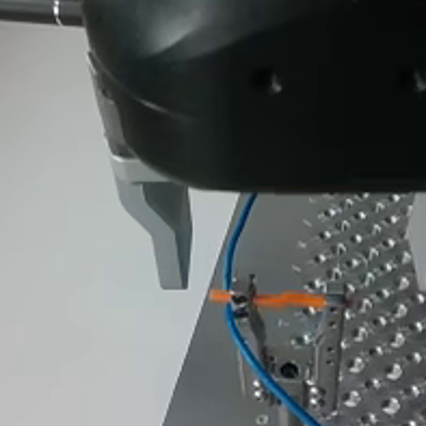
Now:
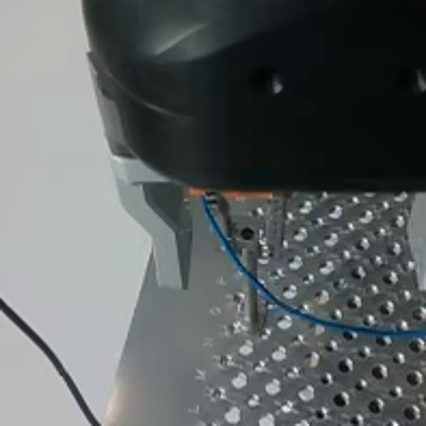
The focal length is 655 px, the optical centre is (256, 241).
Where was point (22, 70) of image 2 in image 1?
[55, 255]
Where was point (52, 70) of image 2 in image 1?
[85, 255]
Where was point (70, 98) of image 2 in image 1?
[100, 282]
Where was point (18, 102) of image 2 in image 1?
[47, 286]
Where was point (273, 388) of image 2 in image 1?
out of view
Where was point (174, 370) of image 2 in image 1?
out of view
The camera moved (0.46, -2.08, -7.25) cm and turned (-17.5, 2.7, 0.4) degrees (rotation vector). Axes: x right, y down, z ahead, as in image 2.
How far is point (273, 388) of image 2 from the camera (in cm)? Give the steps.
In image 1: out of view, so can't triangulate
Estimated depth ≈ 38.5 cm
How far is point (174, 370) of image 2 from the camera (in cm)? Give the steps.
In image 1: out of view, so can't triangulate
Estimated depth ≈ 38.7 cm
